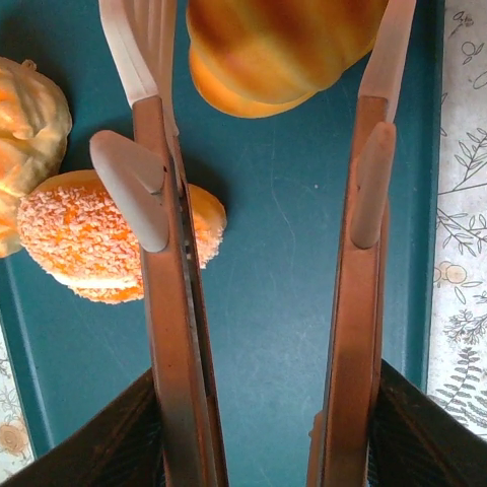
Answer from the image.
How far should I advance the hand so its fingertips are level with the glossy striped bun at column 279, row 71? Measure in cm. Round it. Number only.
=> 9
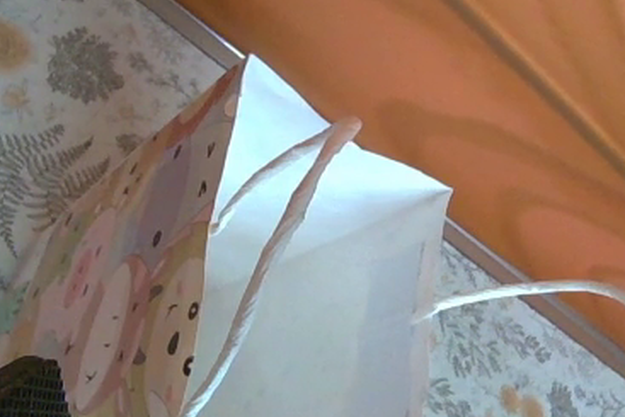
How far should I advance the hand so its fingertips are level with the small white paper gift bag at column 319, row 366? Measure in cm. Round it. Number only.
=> 15
